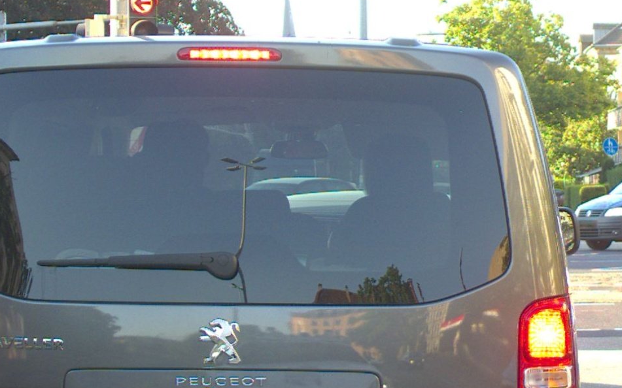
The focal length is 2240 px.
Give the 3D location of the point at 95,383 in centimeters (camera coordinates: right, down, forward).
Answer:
(-53, 46, 552)

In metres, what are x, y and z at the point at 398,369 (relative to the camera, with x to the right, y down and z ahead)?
(0.21, 0.43, 5.49)

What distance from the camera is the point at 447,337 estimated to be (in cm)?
548

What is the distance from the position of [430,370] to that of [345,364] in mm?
216

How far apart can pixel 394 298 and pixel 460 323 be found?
0.57 feet

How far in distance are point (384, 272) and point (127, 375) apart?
0.68 metres

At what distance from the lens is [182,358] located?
550cm

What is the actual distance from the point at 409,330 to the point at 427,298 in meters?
0.09

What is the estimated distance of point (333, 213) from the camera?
5.47 m

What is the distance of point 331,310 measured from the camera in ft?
17.8

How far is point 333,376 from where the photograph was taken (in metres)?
5.47

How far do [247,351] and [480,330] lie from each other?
0.58 meters

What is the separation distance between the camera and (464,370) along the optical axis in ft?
18.0

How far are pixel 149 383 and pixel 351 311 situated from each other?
0.53 m

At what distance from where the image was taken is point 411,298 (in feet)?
18.0

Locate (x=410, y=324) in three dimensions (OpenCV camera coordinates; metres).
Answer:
(0.25, 0.32, 5.52)

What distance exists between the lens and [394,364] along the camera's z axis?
216 inches

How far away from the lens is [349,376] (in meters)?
5.47
